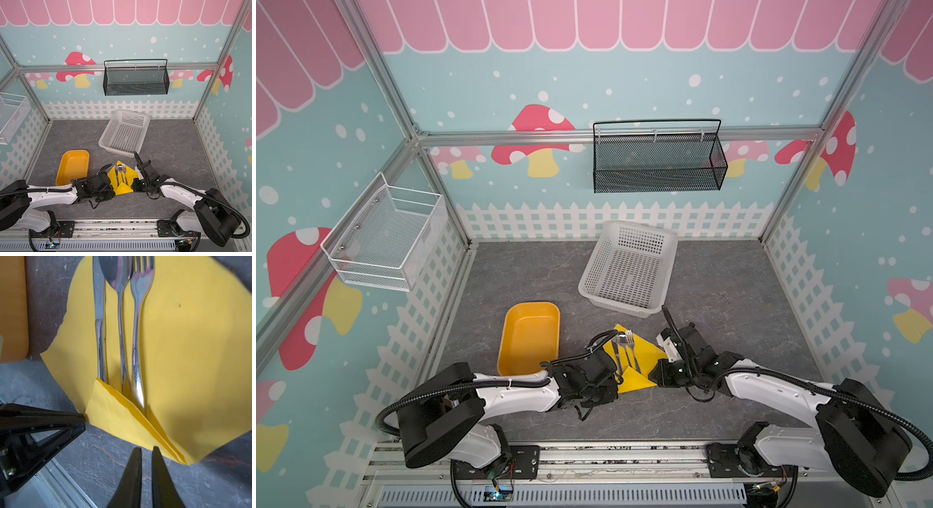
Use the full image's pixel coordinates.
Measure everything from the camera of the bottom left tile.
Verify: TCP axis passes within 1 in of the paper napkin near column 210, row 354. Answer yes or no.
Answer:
No.
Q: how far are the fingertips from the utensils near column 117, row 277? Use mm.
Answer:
137 mm.
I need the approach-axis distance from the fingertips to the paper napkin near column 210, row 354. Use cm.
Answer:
2.7 cm.
